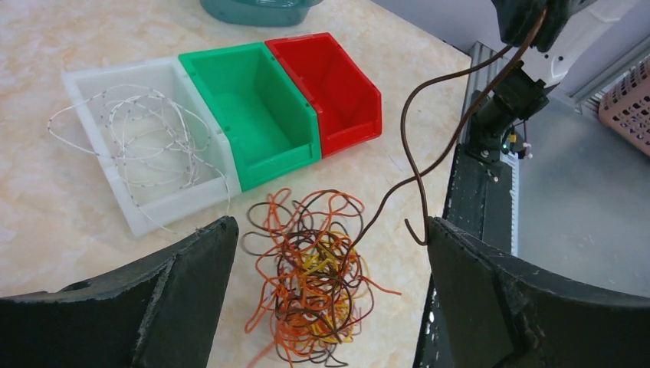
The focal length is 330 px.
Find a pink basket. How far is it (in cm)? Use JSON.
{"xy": [624, 111], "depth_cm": 78.2}
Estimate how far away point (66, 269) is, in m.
0.32
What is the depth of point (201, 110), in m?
0.37
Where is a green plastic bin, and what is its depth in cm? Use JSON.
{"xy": [258, 105], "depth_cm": 50.6}
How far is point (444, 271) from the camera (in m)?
0.13
